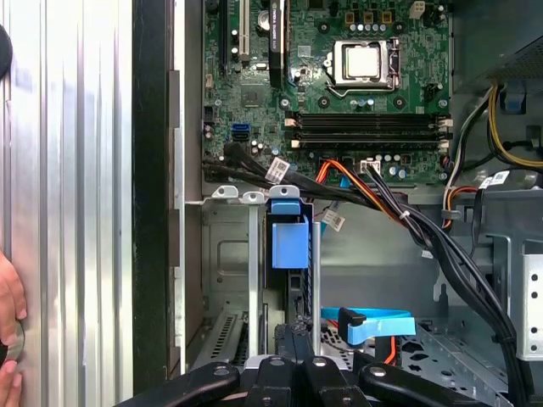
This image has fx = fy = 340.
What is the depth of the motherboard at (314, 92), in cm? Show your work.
True size ≈ 24.2 cm
Opposite edges: (204, 92), (448, 92)
Apparent size = 448 - 204 = 244 px
Distance from the camera = focal length · true size / apparent size = 340 · 24.2 / 244 = 33.7 cm
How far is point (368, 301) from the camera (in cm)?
35.0
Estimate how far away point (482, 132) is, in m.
0.337
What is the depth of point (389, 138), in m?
0.324
